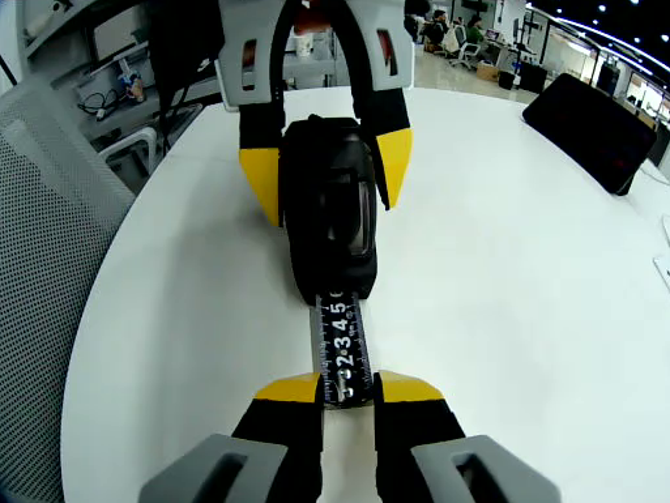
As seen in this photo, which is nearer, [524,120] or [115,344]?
[115,344]

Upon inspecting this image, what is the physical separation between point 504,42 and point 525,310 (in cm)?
559.8

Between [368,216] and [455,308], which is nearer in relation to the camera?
[368,216]

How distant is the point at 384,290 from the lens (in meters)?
0.162

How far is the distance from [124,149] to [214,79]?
70.7 centimetres

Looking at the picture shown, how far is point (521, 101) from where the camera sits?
270.0 cm

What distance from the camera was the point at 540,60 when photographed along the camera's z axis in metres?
3.031

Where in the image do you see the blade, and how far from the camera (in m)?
(341,353), 0.128 m

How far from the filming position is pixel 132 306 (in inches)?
6.08

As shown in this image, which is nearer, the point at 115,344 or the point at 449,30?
the point at 115,344

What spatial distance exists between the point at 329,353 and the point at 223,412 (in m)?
0.064

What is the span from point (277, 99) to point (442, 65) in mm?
4869

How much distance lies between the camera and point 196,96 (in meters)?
0.779

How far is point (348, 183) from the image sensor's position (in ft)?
0.376

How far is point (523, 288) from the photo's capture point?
0.157 m

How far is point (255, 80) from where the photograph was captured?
0.360ft

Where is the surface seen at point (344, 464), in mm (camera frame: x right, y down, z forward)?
(4, 97, 100)

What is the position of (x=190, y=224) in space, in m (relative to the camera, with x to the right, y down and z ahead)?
(-0.120, -0.022, 0.206)
